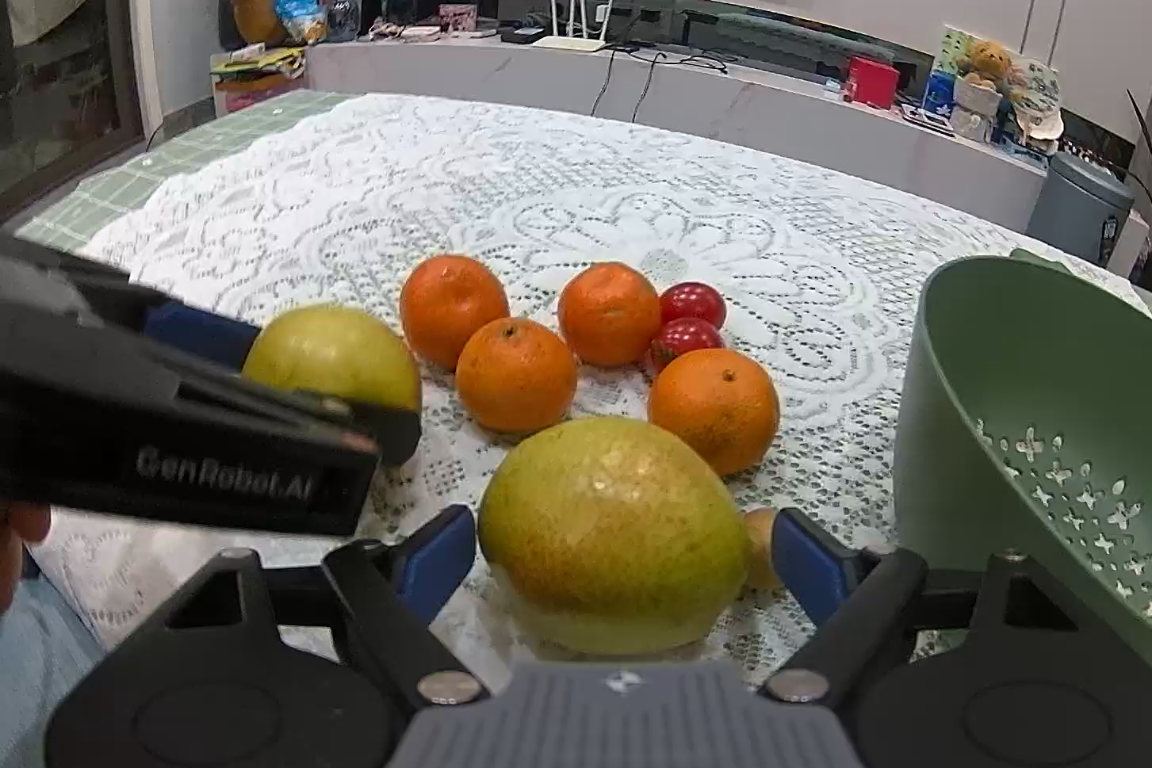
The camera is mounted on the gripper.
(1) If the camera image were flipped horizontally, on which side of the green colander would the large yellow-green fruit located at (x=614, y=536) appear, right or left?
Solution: right
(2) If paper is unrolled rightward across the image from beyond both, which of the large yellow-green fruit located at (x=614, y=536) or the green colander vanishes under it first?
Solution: the large yellow-green fruit
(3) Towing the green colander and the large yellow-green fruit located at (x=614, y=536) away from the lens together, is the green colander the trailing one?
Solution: no
